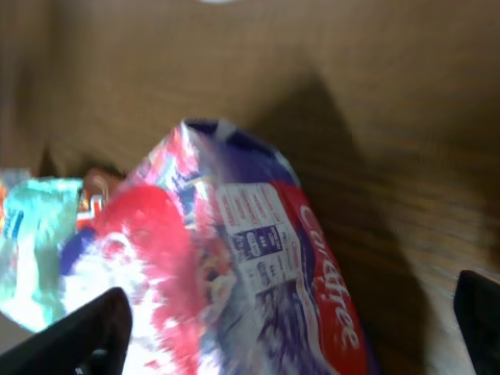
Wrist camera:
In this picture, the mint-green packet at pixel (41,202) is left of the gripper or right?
left
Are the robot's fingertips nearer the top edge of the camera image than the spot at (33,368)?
yes
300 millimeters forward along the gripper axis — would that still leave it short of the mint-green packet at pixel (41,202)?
no
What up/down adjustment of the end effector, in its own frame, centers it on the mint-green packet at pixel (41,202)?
31 millimeters down
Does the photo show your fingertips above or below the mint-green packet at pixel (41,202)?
below
